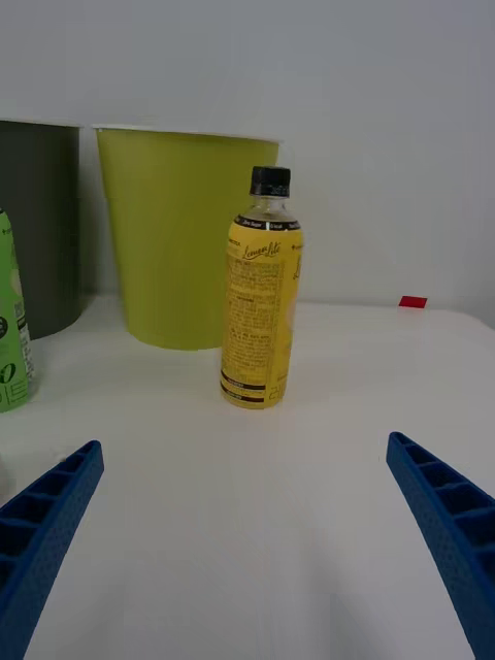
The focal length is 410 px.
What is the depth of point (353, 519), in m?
0.268
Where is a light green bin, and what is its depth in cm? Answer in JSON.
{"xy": [182, 238], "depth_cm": 40.4}
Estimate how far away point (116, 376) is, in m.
0.404
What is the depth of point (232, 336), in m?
0.346
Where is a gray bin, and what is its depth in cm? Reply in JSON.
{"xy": [36, 238], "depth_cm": 41.7}
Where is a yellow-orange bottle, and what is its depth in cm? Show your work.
Location: (261, 294)
Endpoints: (256, 409), (269, 166)
Apparent size = √((269 - 256)² + (409 - 166)²) = 243 px
Physical size ≈ 20.4 cm
Depth = focal length · physical size / apparent size = 410 · 20.4 / 243 = 34.4 cm
